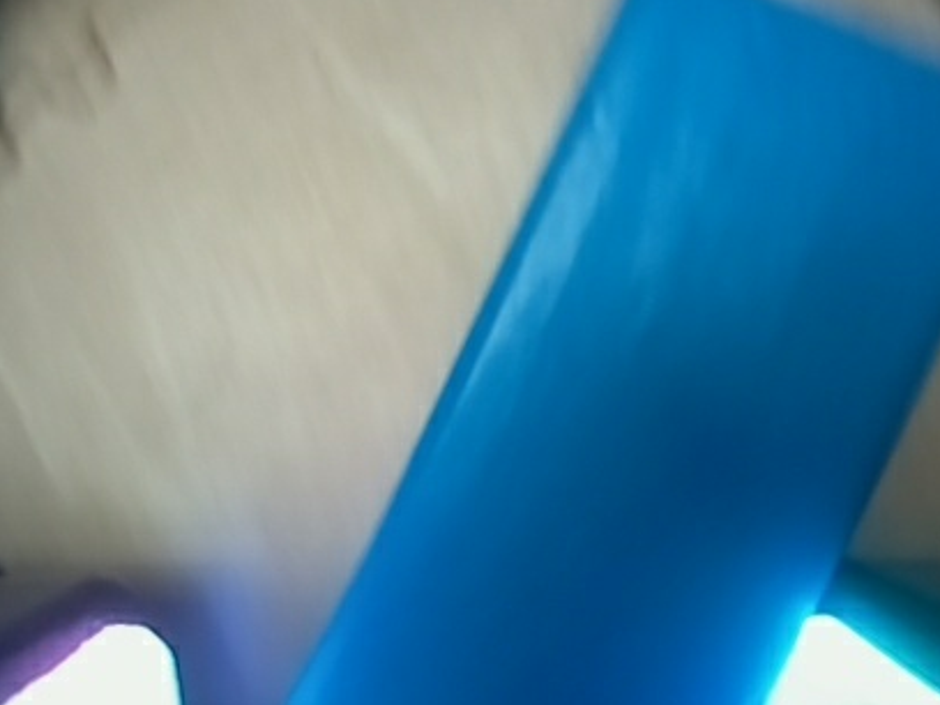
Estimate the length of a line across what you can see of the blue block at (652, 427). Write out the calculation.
Real span ≈ 2.9 cm
Edge pixels: (468, 340), (855, 523)
Apparent span = √((855 − 468)² + (523 − 340)²) = 428 px
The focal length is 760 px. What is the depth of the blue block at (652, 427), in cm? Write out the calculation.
Distance from the camera = focal length × real span / apparent span = 760 × 2.9 / 428 = 5.1 cm
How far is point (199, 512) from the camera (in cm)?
6.8
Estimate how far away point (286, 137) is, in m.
0.07
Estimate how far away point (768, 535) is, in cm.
5.1
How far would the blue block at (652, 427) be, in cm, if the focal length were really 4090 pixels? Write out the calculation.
Distance from the camera = focal length × real span / apparent span = 4090 × 2.9 / 428 = 27.7 cm
